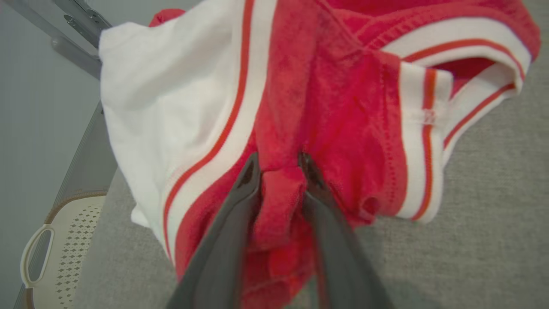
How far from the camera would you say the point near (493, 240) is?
3.5 inches
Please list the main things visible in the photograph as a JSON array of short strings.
["red and white garment", "dark gripper fingers", "grey surface", "beige perforated basket"]
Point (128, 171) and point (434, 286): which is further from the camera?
point (128, 171)
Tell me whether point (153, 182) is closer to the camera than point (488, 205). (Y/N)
N
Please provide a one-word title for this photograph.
Clothing
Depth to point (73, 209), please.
17.4 inches
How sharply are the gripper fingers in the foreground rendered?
Blurred and out of focus
